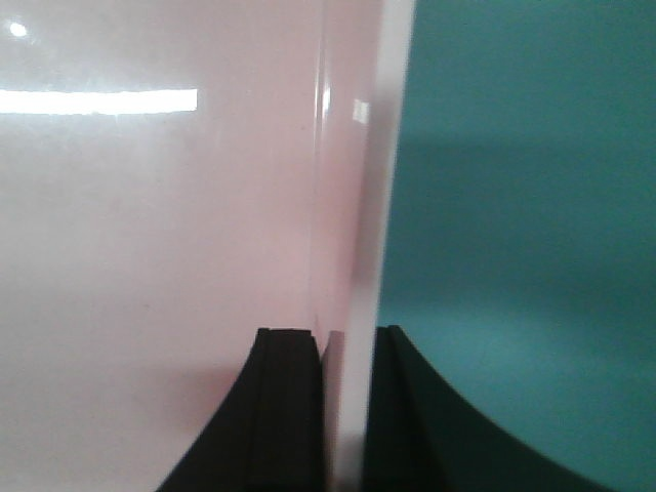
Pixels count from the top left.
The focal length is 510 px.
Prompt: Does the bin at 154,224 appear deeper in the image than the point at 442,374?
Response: Nope

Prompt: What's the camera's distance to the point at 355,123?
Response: 16.2 centimetres

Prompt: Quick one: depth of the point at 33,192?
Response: 18.4 centimetres

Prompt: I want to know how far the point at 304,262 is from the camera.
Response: 20.3 centimetres

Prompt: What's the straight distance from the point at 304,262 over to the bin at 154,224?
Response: 5.9 centimetres

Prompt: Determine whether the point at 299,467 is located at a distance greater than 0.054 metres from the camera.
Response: Yep

